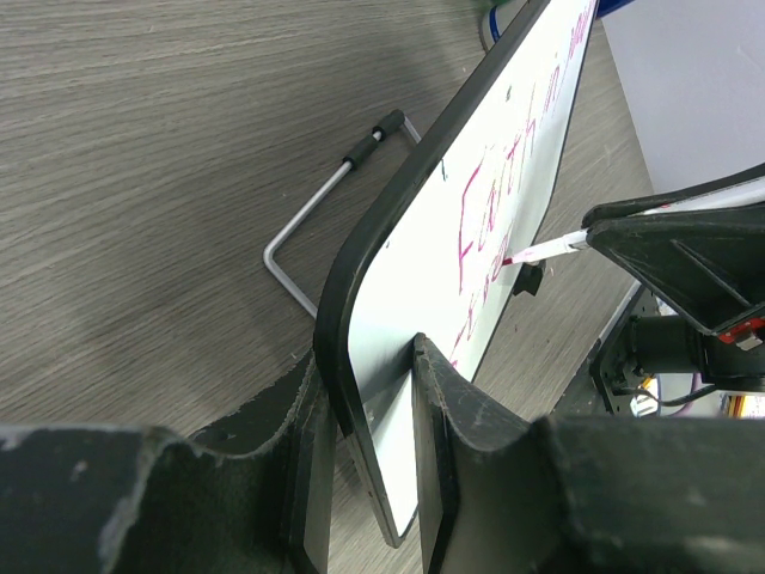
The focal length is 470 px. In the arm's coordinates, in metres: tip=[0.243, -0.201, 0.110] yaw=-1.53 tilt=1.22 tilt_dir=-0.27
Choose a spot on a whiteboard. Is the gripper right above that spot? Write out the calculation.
Whiteboard: pixel (418, 268)
Spot straight below the gripper: (241, 363)
Offset right in the image ≈ -0.007 m, ignoring height (the point only appears right of the landing spot because of the viewpoint)
Offset up in the image ≈ 0.019 m
Image right, in the arm's axes = (cos(yaw), sin(yaw)) = (cos(-1.53), sin(-1.53)) = (0.041, -0.999)
Image up, in the arm's axes = (-sin(yaw), cos(yaw)) = (0.999, 0.041)
Move = offset right × image right + offset up × image up = -0.007 × (0.041, -0.999) + 0.019 × (0.999, 0.041) = (0.019, 0.008) m
Goal = tip + move = (0.243, -0.201) + (0.019, 0.008) = (0.262, -0.193) m
Length of the move = √(0.019² + 0.008²) = 0.021 m
Lined up (within 0.02 m)? 0.021 ≥ 0.02, so no
